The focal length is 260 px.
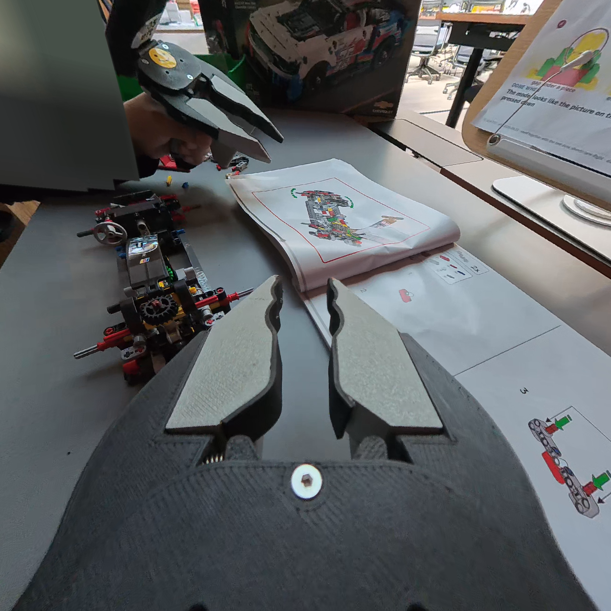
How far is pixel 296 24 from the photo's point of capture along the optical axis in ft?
1.74

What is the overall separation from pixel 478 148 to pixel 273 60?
52.6cm

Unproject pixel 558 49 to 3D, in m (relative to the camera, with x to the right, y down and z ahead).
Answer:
(0.264, -0.268, 0.269)

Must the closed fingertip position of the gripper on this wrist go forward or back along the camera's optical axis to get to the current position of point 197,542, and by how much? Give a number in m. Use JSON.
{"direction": "back", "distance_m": 0.111}

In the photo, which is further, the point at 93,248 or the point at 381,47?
the point at 381,47

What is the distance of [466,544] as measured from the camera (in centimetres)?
4.2

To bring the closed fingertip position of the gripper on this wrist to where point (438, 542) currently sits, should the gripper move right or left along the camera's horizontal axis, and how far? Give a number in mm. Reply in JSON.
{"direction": "right", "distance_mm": 22}

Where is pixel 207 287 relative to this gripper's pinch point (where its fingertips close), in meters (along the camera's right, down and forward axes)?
(-0.086, -0.001, 0.072)

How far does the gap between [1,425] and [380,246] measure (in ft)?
1.02

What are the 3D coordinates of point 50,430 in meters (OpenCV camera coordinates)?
(-0.161, 0.079, 0.162)

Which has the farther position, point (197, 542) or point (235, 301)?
point (235, 301)

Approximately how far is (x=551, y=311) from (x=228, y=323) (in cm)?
27.8

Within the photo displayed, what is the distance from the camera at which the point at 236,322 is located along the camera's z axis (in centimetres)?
9.9

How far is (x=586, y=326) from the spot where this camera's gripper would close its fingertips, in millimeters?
248

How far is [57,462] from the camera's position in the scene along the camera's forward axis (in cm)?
15.1

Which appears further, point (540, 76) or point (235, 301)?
point (540, 76)

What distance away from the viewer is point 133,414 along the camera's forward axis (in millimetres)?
66

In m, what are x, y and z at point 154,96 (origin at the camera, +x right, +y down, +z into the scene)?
(-0.156, -0.216, 0.265)

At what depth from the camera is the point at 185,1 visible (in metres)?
1.77

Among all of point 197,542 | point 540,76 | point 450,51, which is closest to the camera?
point 197,542

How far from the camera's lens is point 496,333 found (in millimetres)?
210

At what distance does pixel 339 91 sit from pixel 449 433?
75.1cm

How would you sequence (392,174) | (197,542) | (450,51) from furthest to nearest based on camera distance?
(450,51) > (392,174) > (197,542)

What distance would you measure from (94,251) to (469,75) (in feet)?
7.78

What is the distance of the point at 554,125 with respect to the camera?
0.866 ft

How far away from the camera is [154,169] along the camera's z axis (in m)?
0.36

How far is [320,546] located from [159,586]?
0.080ft
